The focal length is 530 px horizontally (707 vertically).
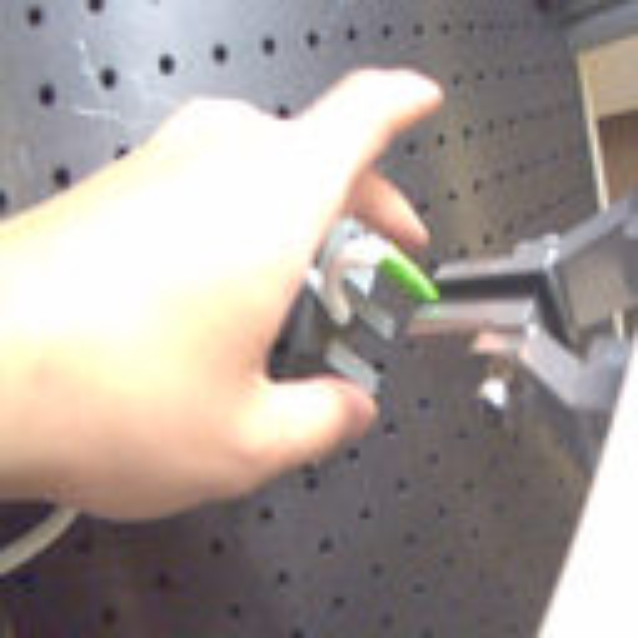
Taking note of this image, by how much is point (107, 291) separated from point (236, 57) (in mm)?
139

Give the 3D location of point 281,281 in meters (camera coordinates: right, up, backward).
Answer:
(-0.010, 0.007, -0.120)

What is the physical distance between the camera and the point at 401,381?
262 millimetres

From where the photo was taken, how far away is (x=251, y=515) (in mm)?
215

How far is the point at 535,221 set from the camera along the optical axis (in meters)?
0.335

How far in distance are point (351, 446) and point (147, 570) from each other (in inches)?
4.09

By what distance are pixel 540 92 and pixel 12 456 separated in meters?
0.367

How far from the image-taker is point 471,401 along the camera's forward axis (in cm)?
29.2

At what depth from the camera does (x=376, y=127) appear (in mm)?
148

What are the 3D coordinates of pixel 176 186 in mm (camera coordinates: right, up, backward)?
(-33, 23, -115)

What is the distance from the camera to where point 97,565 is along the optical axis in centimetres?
17.8

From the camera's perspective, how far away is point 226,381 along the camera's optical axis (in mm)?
114

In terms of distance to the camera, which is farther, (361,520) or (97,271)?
(361,520)

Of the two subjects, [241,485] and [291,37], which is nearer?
[241,485]

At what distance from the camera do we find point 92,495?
0.340 ft

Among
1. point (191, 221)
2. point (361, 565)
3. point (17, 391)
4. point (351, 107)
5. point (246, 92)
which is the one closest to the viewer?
point (17, 391)

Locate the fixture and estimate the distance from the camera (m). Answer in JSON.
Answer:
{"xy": [356, 366], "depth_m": 0.211}

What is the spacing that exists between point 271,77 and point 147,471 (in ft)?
0.519
